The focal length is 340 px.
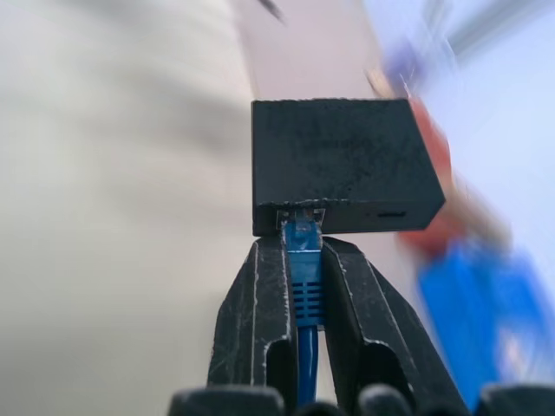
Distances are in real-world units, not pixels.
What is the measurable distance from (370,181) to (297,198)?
0.070 feet

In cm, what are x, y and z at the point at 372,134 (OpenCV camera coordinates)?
(3.0, -2.2, 10.3)

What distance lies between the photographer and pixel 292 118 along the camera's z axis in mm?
106

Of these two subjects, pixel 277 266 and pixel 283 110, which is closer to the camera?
pixel 277 266

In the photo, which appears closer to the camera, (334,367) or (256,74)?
(334,367)

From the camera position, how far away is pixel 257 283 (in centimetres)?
6.9

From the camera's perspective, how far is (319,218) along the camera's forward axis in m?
0.098

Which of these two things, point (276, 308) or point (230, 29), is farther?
point (230, 29)

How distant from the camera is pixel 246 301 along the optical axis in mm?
66

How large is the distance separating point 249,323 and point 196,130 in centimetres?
22.9

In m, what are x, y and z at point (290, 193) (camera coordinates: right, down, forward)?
(0.004, -0.004, 0.091)

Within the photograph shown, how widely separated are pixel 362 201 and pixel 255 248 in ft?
0.100

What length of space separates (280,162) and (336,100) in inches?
1.25

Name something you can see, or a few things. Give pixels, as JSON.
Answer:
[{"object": "blue Ethernet cable", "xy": [303, 277]}]

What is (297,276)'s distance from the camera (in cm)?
8.7

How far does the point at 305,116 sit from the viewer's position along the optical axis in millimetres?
107

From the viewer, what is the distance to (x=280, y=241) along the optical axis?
0.091 meters

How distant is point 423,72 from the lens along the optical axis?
20.35 inches
